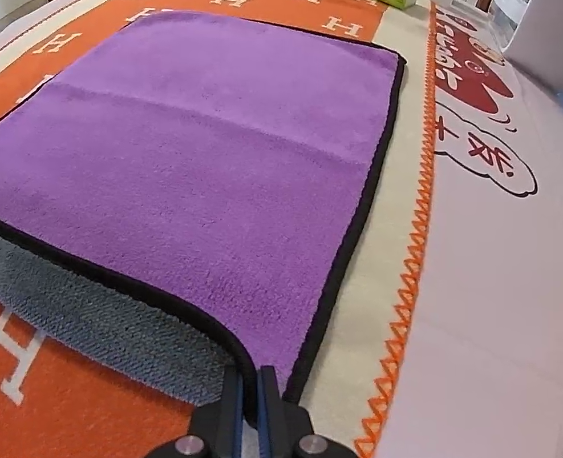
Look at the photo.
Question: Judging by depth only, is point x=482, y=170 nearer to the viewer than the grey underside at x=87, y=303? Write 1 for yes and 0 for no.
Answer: 0

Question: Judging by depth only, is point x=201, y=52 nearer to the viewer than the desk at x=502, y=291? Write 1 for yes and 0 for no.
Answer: 0

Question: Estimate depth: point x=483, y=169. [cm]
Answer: 25.3 cm

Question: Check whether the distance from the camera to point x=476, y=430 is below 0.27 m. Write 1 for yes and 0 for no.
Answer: 1

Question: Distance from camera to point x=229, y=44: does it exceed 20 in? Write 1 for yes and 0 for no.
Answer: 0

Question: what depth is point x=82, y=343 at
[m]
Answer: 0.129 m

